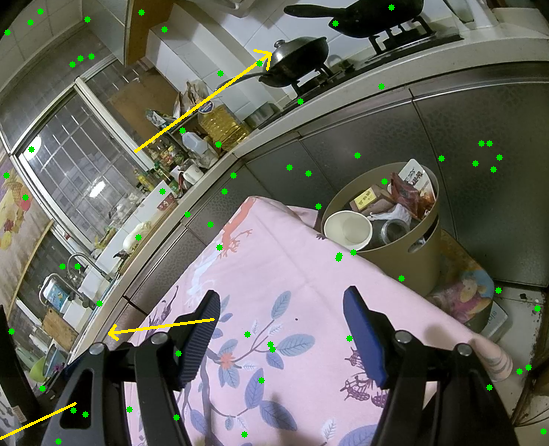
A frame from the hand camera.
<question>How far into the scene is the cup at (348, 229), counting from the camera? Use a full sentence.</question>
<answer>The cup at (348, 229) sits 35.1 centimeters from the camera.</answer>
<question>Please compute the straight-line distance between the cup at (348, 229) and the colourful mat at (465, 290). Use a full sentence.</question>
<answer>A string stretched from the cup at (348, 229) to the colourful mat at (465, 290) would measure 27.0 centimeters.</answer>
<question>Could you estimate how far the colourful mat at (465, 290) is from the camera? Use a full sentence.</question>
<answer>Along the camera's viewing axis, the colourful mat at (465, 290) is 30.2 centimeters out.</answer>
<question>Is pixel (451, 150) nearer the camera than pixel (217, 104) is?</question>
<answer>yes</answer>
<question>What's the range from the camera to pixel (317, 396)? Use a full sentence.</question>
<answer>The distance from the camera to pixel (317, 396) comes out to 16.3 centimeters.</answer>
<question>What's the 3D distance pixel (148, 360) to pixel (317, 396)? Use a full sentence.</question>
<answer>The distance from pixel (148, 360) to pixel (317, 396) is 17.5 centimeters.</answer>
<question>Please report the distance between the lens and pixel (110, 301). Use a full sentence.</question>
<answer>Looking through the camera, pixel (110, 301) is about 67.1 centimeters away.</answer>
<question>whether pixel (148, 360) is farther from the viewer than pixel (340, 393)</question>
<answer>no</answer>
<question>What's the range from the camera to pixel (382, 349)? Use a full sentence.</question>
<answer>From where the picture was taken, pixel (382, 349) is about 6.4 centimeters away.</answer>
